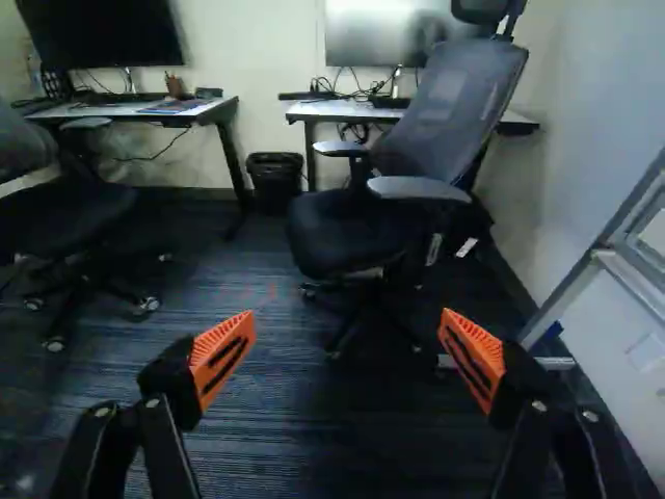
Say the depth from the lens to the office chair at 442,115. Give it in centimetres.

about 71.8 centimetres

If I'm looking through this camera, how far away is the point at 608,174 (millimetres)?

about 848 millimetres

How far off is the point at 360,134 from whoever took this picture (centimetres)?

about 160.6 centimetres

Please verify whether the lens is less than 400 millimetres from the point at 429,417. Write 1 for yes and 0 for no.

0

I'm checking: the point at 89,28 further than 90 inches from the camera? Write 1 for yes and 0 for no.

0

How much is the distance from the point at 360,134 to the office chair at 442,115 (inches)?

about 38.8 inches

